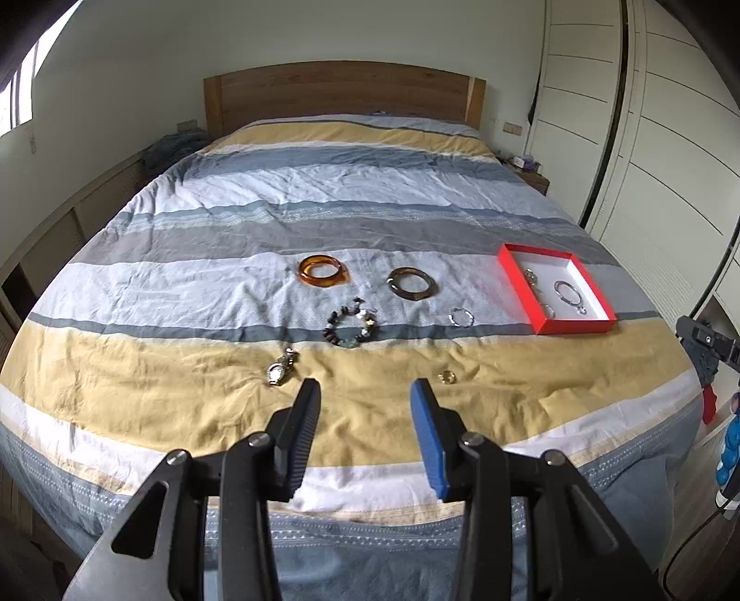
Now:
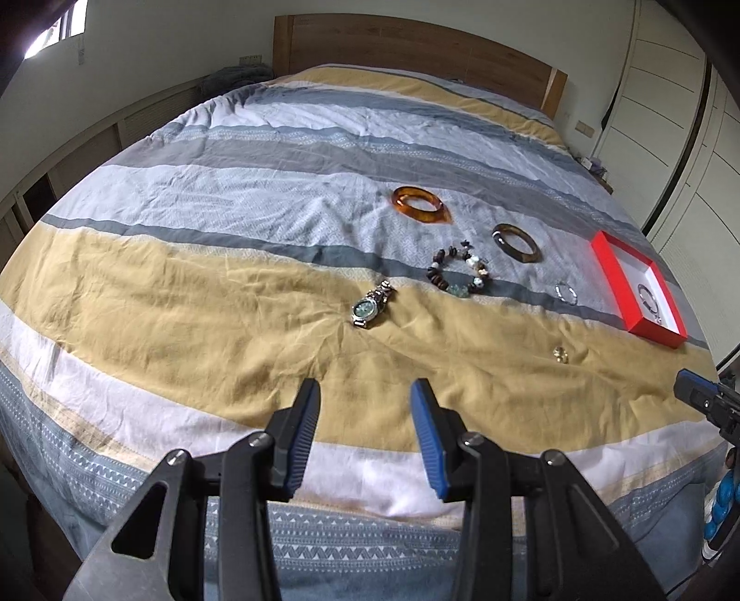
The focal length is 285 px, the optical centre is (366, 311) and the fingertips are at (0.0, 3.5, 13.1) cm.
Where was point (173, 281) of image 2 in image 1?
[147, 370]
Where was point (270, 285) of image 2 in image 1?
[211, 364]
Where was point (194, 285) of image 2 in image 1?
[161, 371]
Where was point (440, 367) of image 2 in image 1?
[330, 406]
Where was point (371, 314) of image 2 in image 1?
[280, 374]
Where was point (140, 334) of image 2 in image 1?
[131, 410]
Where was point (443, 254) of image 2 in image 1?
[335, 315]
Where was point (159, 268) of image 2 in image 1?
[135, 361]
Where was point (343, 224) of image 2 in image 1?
[258, 306]
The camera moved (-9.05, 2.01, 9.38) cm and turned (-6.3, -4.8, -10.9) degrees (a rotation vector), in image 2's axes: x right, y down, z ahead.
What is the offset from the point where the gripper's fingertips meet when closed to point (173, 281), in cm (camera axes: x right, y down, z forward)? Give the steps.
Match in image 1: (147, 370)
Lens distortion: too large to triangulate
Depth by eye ~ 23.5 cm
Right of the camera ~ -19.2 cm
Down from the camera ~ -2.9 cm
From the fingertips = (right, down, depth) - fingertips = (-19.2, -2.9, 23.5) - (0.0, 3.5, 13.1) = (-19.2, -6.4, 10.4) cm
Between the fingers? no
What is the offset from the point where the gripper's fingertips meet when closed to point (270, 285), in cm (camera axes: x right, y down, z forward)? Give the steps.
Match in image 1: (211, 364)
Lens distortion: too large to triangulate
Depth by eye ~ 25.2 cm
Right of the camera ~ -8.9 cm
Down from the camera ~ -2.4 cm
From the fingertips = (right, down, depth) - fingertips = (-8.9, -2.4, 25.2) - (0.0, 3.5, 13.1) = (-8.9, -5.9, 12.1) cm
Between the fingers? no
